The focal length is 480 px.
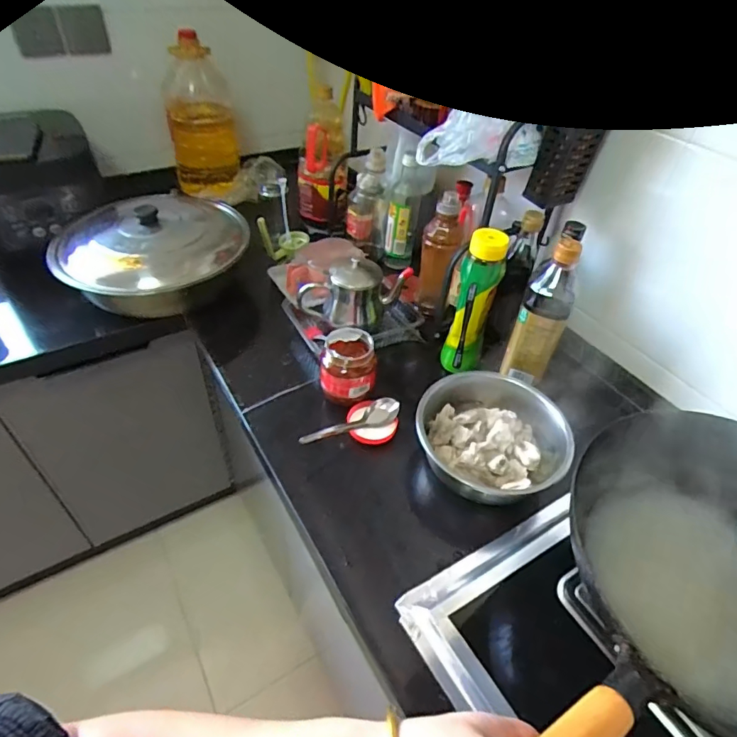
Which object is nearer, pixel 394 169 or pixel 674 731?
pixel 674 731

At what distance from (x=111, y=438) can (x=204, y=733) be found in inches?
46.40

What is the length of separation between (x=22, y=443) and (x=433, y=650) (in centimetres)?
98.7

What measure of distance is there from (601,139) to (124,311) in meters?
0.851

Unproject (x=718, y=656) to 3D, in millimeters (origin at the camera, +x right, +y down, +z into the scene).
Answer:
(322, 265, 445)

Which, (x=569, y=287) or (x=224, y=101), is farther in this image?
(x=224, y=101)

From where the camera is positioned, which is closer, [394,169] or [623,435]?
[623,435]

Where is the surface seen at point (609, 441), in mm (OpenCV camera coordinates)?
(248, 75, 497)

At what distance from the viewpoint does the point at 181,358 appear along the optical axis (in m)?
1.232

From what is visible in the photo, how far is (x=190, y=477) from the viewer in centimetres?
169.9

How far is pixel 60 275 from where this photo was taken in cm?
77.7

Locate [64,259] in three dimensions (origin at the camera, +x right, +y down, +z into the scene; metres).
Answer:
(-0.497, -0.178, 0.791)

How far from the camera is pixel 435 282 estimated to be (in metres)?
0.880

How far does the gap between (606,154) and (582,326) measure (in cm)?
26.6

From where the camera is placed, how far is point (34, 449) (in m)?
1.102

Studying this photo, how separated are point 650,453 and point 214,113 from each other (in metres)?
1.176

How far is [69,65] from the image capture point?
3.569ft

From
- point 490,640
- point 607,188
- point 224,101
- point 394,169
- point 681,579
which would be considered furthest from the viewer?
point 224,101

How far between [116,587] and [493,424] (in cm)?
125.8

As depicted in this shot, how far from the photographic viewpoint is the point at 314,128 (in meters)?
0.985

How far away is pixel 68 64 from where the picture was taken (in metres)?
1.088

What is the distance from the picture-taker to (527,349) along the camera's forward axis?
2.376 feet

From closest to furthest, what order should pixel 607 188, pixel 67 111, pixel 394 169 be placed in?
pixel 607 188, pixel 394 169, pixel 67 111
